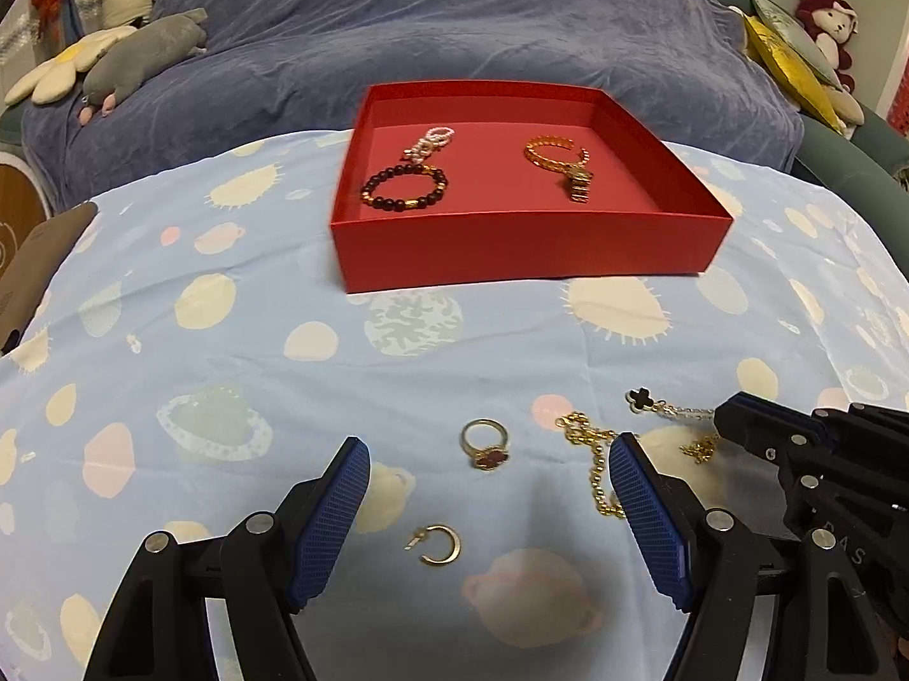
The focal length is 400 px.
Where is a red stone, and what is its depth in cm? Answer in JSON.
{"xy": [486, 444], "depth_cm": 16.6}
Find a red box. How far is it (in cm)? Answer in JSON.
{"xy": [528, 246], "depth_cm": 20.5}
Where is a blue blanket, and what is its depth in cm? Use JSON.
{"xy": [458, 23], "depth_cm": 72.3}
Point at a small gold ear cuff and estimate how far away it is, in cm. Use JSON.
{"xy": [438, 545], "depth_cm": 13.7}
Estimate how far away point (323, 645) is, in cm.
10.5
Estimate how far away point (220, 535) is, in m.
0.123
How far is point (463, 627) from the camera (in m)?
0.118
